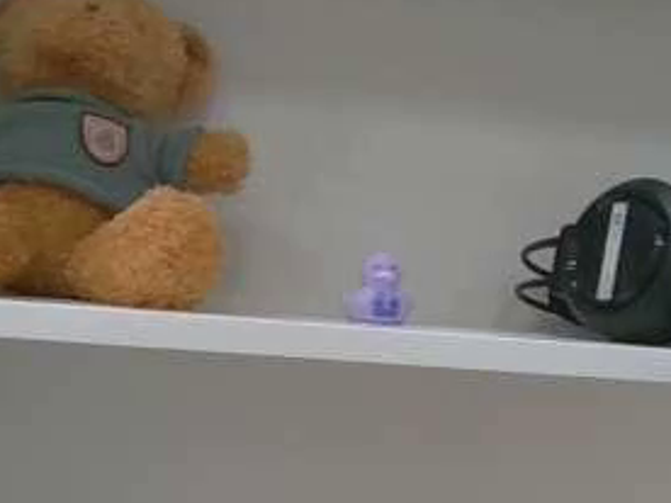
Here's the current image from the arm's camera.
| the spot at pixel (15, 217) observed depth | 22.3 inches |
| estimated depth of the spot at pixel (419, 27) | 29.4 inches |
| point-to-point distance the spot at pixel (6, 433)–the spot at pixel (582, 390) | 17.3 inches |
